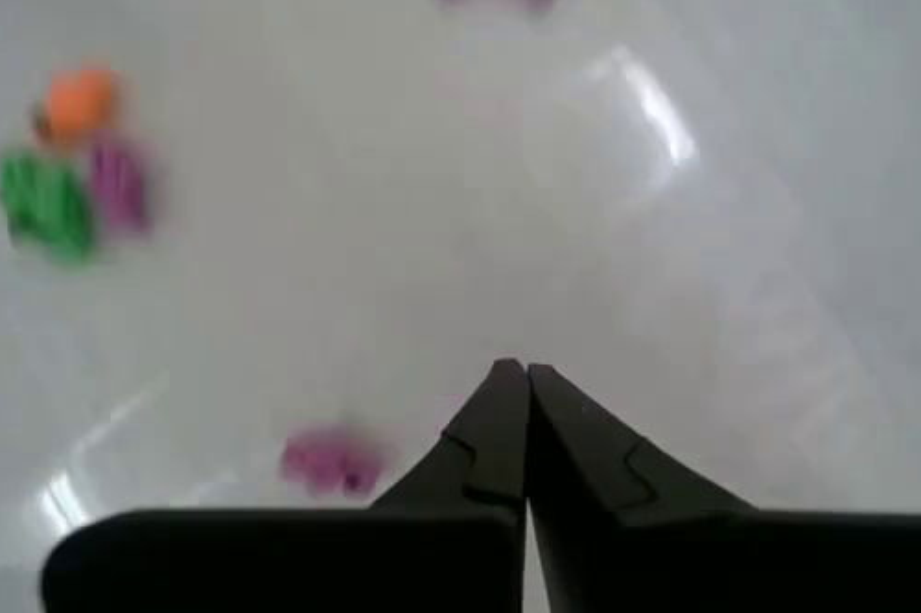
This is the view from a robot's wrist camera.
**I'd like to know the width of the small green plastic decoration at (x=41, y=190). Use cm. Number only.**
3.7

